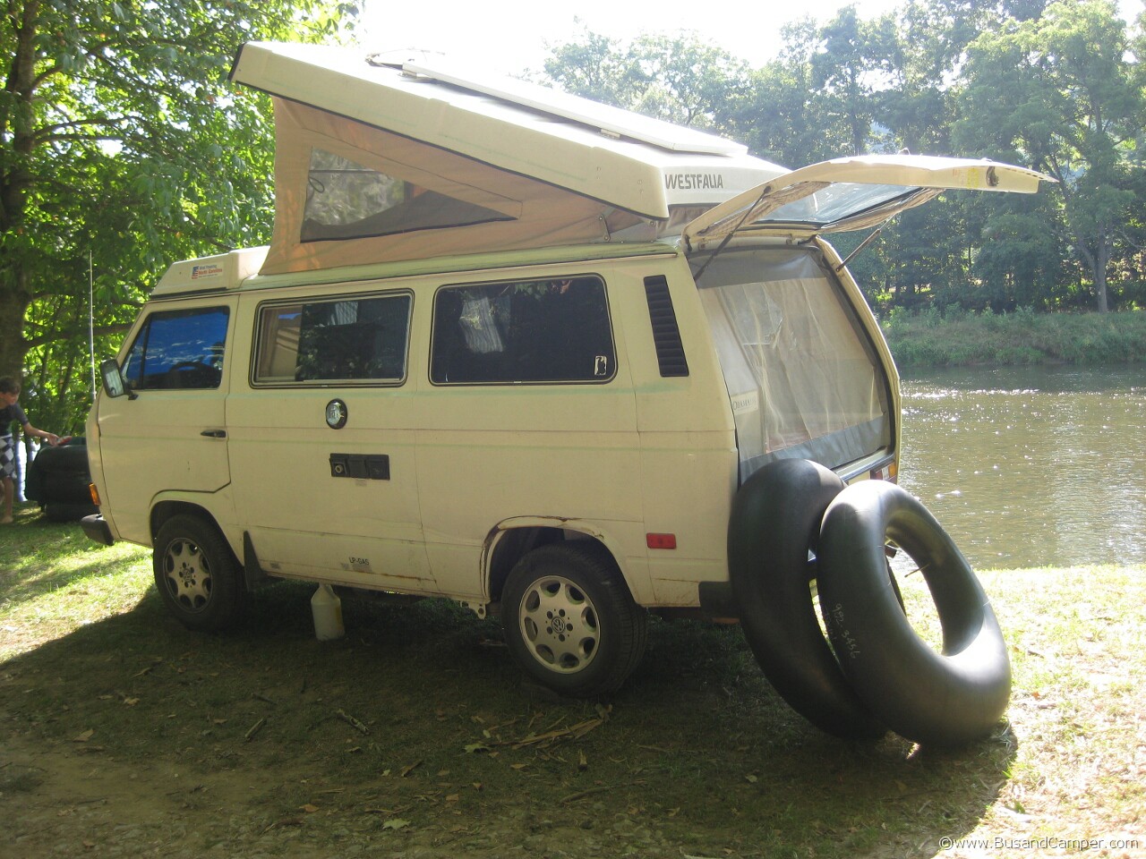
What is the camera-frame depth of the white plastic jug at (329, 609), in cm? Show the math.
Edges: (322, 584), (331, 640)
True size across the line of sight ≈ 34.2 cm
Size in pixels = √((331 - 322)² + (640 - 584)²) = 57 px
Focal length ≈ 1030 px
Depth = focal length · true size / size in pixels = 1030 · 34.2 / 57 = 618.0 cm
